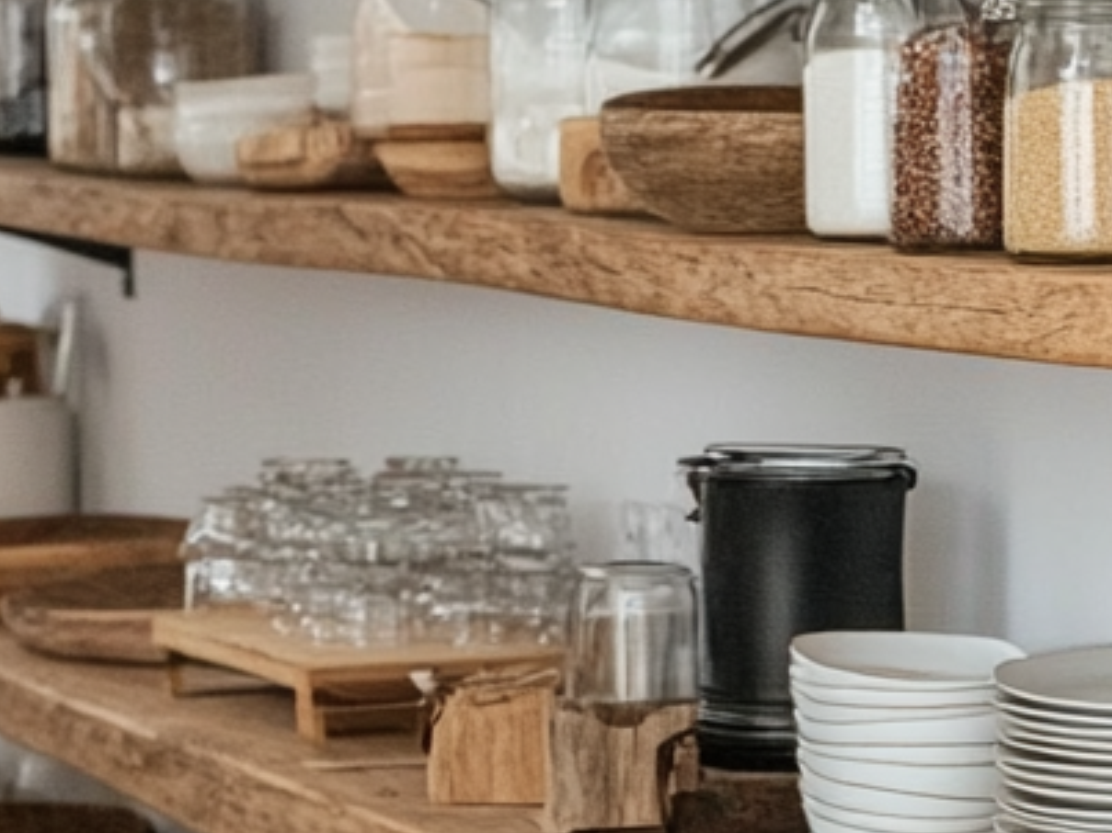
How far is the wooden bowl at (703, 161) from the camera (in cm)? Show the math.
Opposite edges: (601, 142), (804, 142)
Actual size ≈ 14.4 cm
Size in the image = 804 - 601 = 203 px
Focal length ≈ 3930 px
Distance = focal length * actual size / size in the image = 3930 * 14.4 / 203 = 278.8 cm
